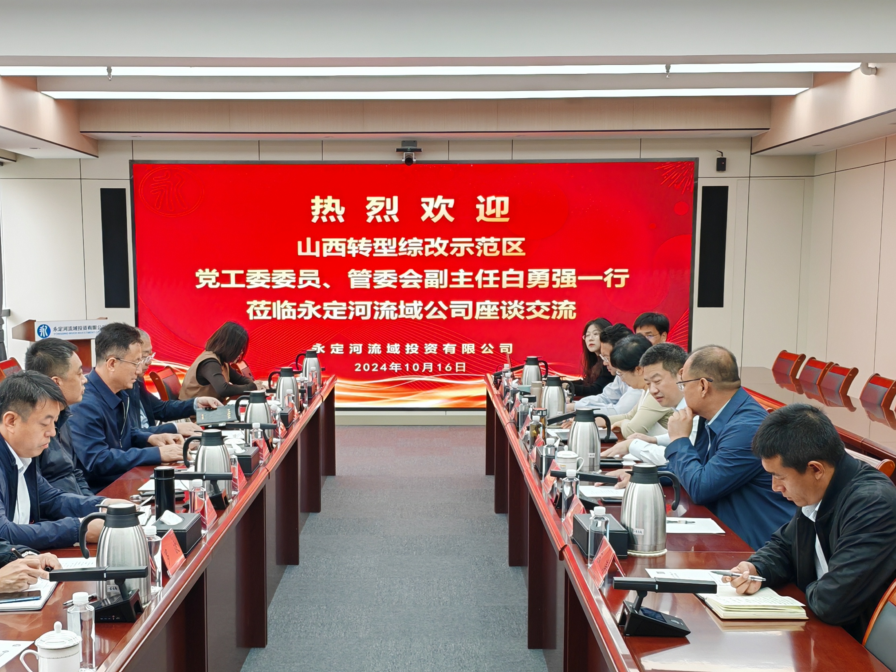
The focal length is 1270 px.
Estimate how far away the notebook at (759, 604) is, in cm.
333.2
